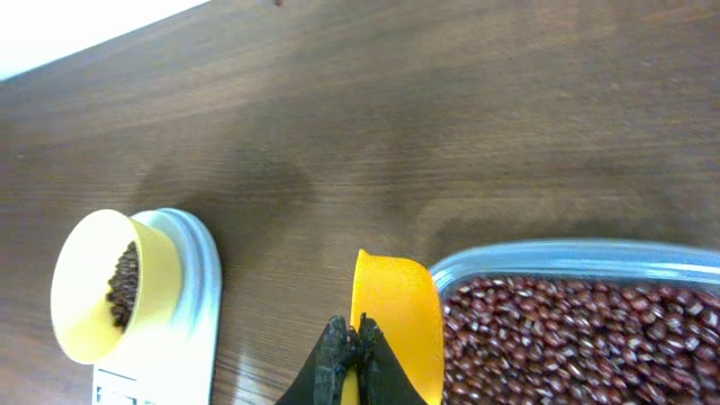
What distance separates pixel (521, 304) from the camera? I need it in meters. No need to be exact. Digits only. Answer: 0.19
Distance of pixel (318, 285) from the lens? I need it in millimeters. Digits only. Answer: 293
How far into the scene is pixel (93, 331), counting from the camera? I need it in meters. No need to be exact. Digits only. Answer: 0.31
